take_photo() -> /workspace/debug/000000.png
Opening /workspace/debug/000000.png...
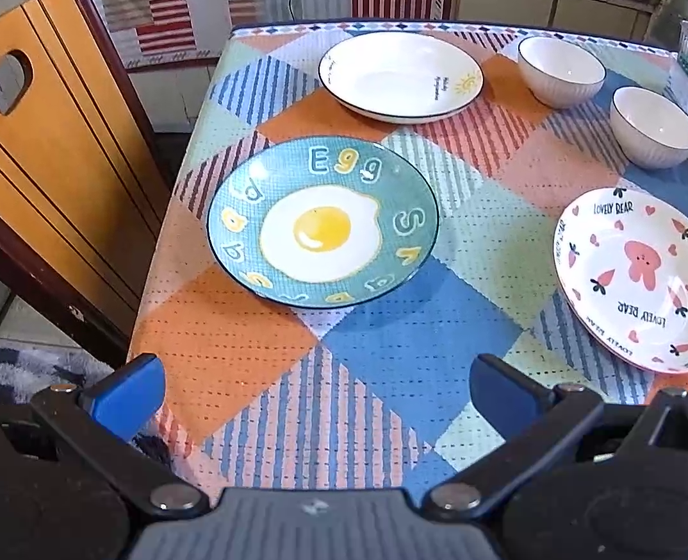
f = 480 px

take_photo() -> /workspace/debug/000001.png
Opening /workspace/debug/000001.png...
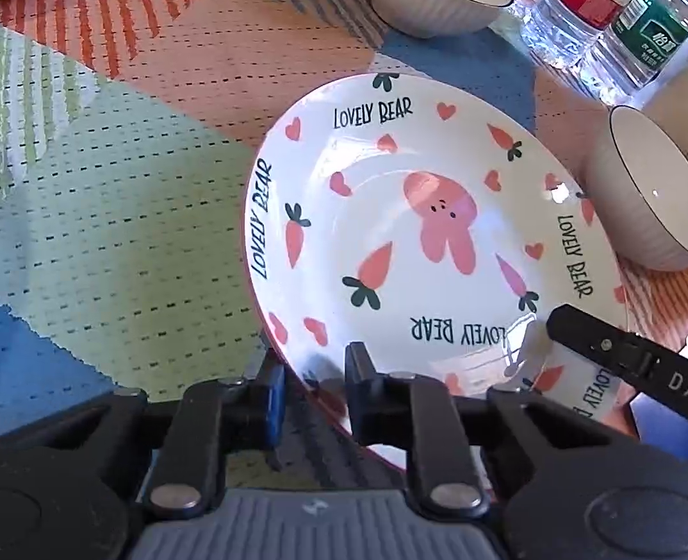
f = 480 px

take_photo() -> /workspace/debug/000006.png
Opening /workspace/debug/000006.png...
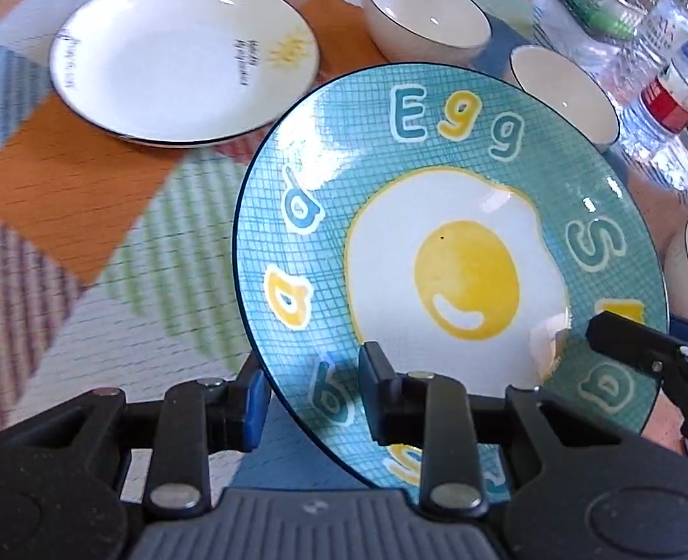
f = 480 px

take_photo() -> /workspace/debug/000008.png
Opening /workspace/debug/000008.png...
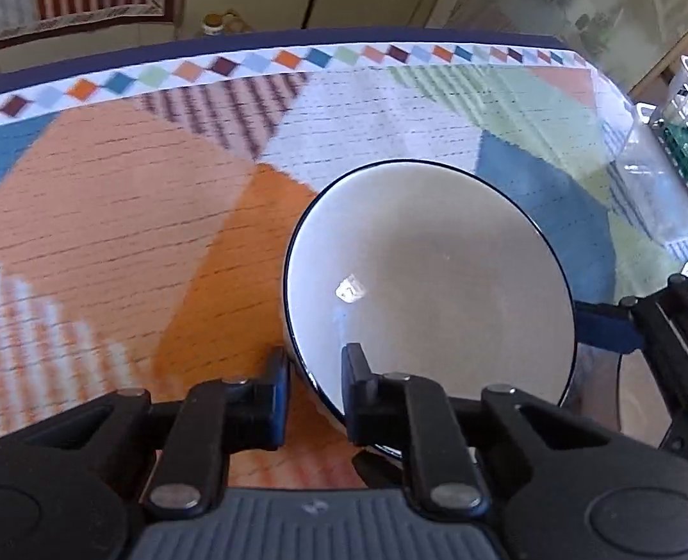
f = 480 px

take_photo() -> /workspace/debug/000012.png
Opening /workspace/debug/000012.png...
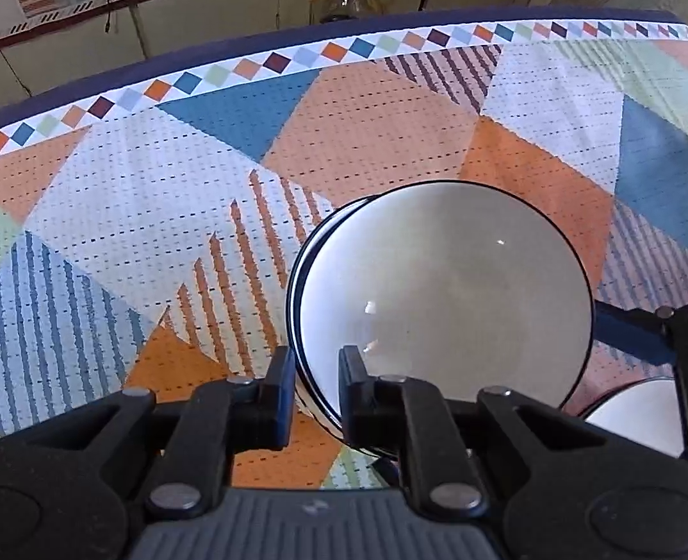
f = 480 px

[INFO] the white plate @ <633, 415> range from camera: 10.0 inches
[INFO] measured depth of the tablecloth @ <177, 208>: 11.7 inches
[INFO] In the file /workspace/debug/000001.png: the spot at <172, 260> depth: 7.4 inches
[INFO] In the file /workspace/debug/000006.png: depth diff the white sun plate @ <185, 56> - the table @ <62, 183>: 2.7 inches
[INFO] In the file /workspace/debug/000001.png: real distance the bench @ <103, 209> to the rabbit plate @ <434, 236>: 6.1 inches
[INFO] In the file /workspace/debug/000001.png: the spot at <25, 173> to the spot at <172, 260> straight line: 3.2 inches
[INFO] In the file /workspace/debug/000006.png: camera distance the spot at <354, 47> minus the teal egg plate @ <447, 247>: 8.3 inches
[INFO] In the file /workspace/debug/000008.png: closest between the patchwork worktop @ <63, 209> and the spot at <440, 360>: the spot at <440, 360>
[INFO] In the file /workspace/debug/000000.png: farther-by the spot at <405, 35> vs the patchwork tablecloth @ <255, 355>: 9.0 inches
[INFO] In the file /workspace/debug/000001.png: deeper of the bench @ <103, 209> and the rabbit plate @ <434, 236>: the rabbit plate
